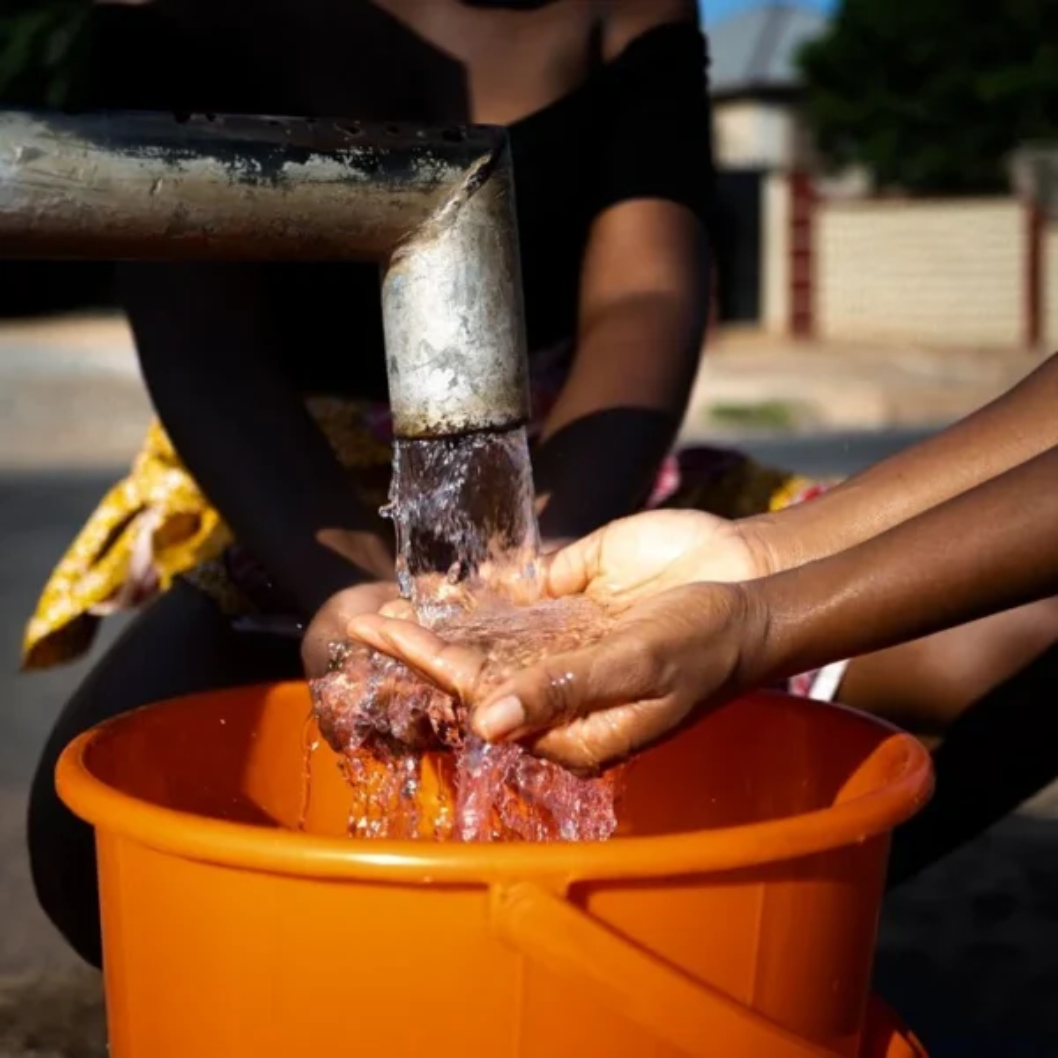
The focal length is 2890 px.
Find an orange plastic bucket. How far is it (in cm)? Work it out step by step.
Location: (496, 917)
Endpoints: (101, 896), (877, 896)
Span in pixels = 877 - 101 = 776 px
Real span ≈ 27.5 cm
Distance from the camera = focal length * real span / span in pixels = 2890 * 27.5 / 776 = 102.4 cm
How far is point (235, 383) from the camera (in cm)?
142.4
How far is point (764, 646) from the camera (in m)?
1.074
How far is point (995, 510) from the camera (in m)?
1.080
